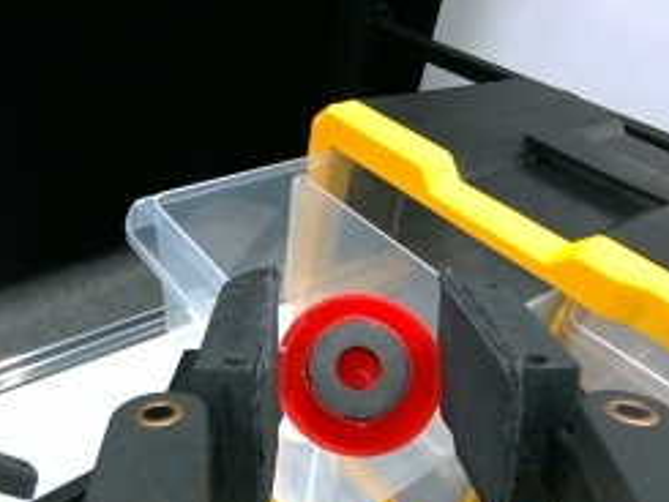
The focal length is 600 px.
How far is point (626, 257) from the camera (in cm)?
18.6
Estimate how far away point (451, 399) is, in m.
0.10
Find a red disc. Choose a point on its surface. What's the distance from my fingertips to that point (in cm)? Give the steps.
Where the fingertips would meet: pixel (357, 315), depth ≈ 11.2 cm
Red disc: pixel (353, 437), depth ≈ 11.0 cm
Ahead = object depth − fingertip depth = 11.0 − 11.2 = -0.2 cm
Right of the fingertips ≈ -0.1 cm
Down from the fingertips ≈ 2.3 cm
Distance = √(ahead² + right² + down²) = √((-0.2)² + (-0.1)² + 2.3²) = 2.3 cm
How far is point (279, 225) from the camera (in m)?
0.27
